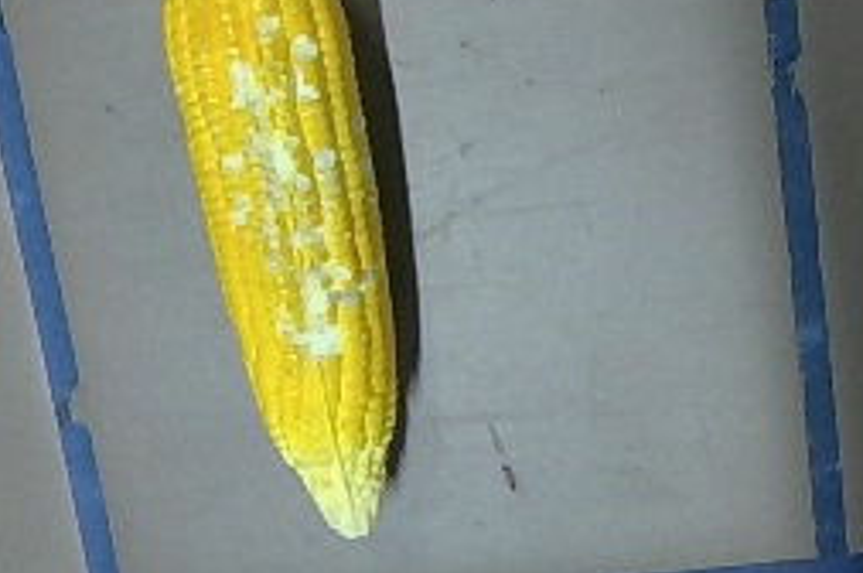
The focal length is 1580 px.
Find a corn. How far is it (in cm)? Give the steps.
Pixel: (260, 59)
Endpoints: (217, 257), (381, 224)
Apparent size = sqrt((381 - 217)**2 + (257 - 224)**2) = 167 px
True size ~ 4.7 cm
Distance from the camera = focal length * true size / apparent size = 1580 * 4.7 / 167 = 44.5 cm
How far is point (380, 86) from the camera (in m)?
0.482
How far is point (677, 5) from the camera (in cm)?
47.6
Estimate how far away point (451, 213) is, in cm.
49.2
